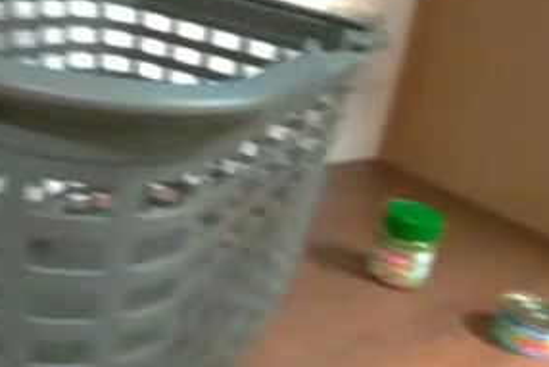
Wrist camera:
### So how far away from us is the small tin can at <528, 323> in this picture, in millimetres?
about 644 millimetres

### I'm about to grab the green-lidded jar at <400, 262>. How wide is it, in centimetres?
about 6.2 centimetres

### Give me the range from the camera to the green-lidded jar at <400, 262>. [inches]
about 27.7 inches

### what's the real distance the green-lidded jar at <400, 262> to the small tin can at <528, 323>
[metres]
about 0.152 metres

